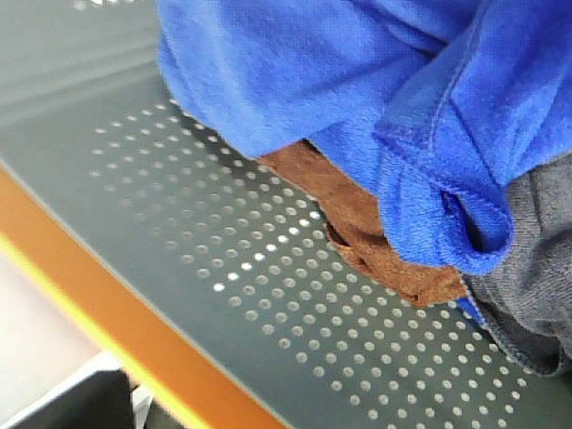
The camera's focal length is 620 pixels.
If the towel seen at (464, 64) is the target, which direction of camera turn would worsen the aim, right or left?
Left
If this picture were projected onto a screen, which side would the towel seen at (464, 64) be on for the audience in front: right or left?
Right
